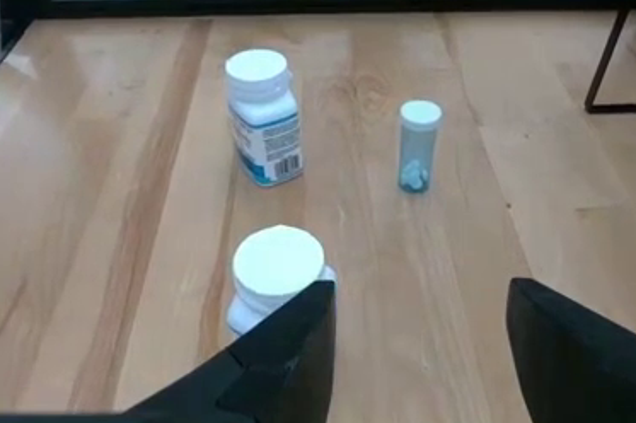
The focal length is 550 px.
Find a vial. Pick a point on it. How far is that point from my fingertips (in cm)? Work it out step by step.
Where the fingertips would meet: pixel (421, 300), depth: about 10.9 cm
Vial: pixel (420, 111), depth: about 35.8 cm
Forward = object depth - fingertip depth = 35.8 - 10.9 = 24.9 cm
Right of the fingertips: about 2.3 cm
Down from the fingertips: about -8.0 cm
Straight-line distance = sqrt(forward^2 + right^2 + down^2) = sqrt(24.9^2 + 2.3^2 + (-8.0)^2) = 26.3 cm
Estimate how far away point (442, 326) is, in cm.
31.1
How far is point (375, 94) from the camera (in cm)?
47.9
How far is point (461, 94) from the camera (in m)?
0.48
